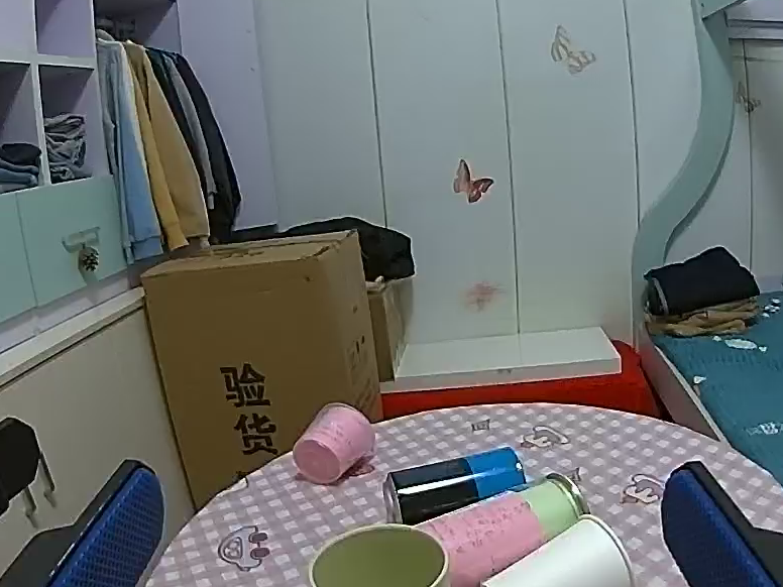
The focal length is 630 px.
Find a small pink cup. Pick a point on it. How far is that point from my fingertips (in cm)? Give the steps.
Where the fingertips would meet: pixel (412, 465), depth ≈ 12.9 cm
Small pink cup: pixel (339, 439), depth ≈ 60.4 cm
Forward = object depth − fingertip depth = 60.4 − 12.9 = 47.5 cm
Right of the fingertips ≈ -6.8 cm
Down from the fingertips ≈ 10.8 cm
Straight-line distance = √(forward² + right² + down²) = √(47.5² + (-6.8)² + 10.8²) = 49.2 cm
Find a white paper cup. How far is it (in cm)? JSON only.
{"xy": [580, 576], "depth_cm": 35.1}
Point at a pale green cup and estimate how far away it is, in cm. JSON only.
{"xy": [378, 580], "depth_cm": 35.1}
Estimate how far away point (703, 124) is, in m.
1.699
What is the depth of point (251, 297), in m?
1.241
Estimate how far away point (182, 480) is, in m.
1.388
